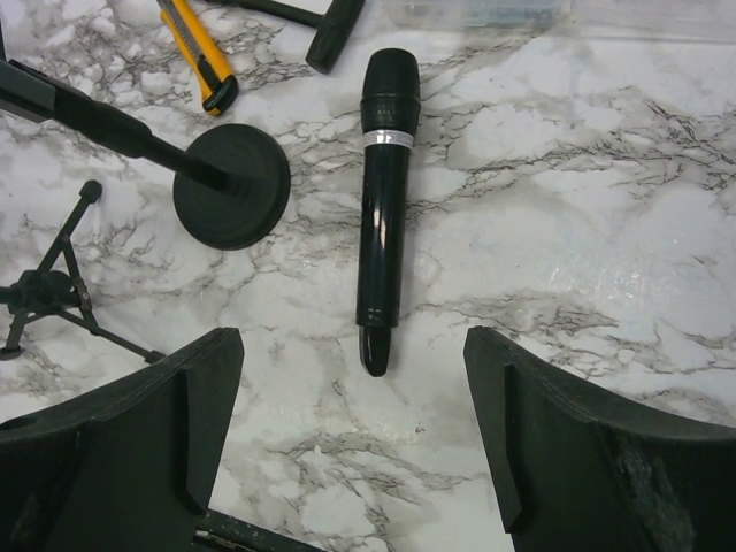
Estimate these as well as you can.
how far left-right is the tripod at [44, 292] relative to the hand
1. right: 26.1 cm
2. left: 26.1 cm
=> 2
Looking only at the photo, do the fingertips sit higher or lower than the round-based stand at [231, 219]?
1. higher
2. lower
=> 2
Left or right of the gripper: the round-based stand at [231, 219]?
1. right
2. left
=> 2
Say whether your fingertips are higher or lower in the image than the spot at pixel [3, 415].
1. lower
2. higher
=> 2
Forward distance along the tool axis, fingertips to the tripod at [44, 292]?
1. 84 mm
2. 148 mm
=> 2
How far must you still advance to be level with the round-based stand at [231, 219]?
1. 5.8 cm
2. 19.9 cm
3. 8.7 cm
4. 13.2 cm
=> 2
